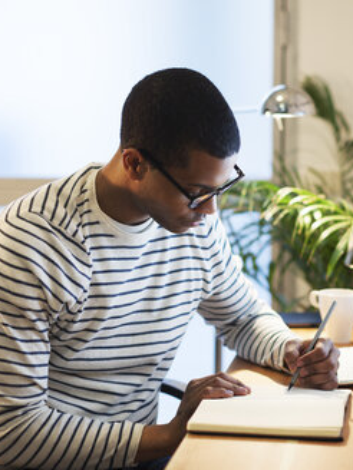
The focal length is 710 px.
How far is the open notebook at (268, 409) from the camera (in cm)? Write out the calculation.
Edge pixels: (197, 407), (346, 415)
Actual span ≈ 23.6 cm
Span in the image = √((346 - 197)² + (415 - 407)²) = 149 px
Depth = focal length · actual span / span in the image = 710 · 23.6 / 149 = 112.5 cm
